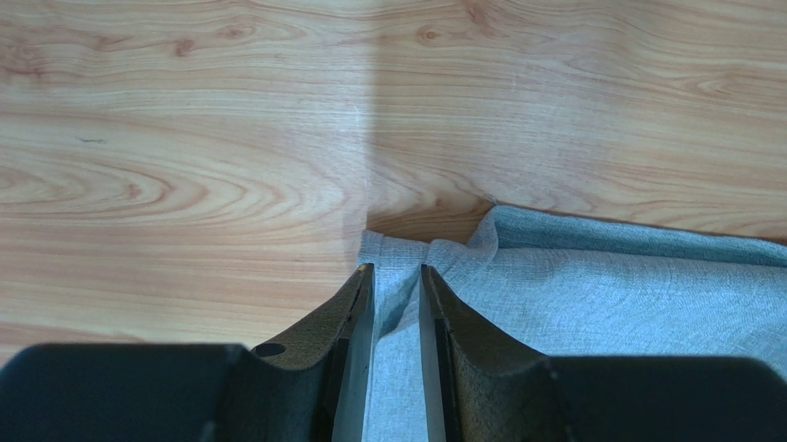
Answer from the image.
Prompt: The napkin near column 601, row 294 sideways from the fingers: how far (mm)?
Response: right by 101 millimetres

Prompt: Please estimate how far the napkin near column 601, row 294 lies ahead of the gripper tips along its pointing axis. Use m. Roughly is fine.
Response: 0.02 metres

